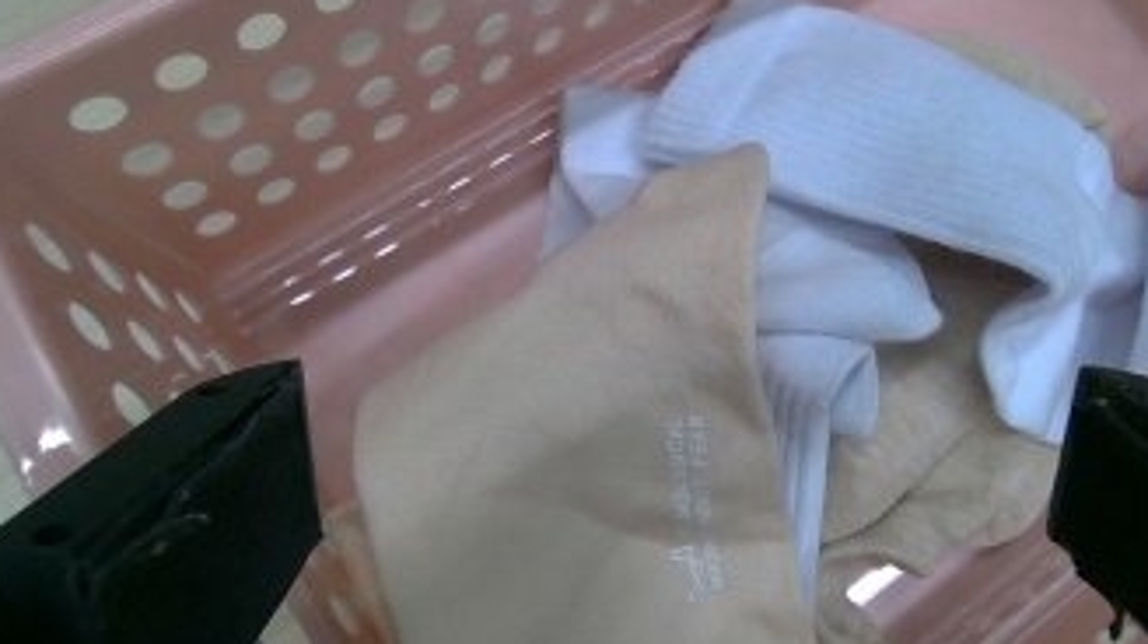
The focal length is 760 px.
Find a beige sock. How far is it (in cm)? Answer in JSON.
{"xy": [568, 474], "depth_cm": 14.7}
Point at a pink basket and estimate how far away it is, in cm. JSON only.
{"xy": [218, 183], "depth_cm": 15.8}
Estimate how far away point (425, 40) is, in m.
0.160
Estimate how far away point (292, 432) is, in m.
0.083
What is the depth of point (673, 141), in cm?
18.4
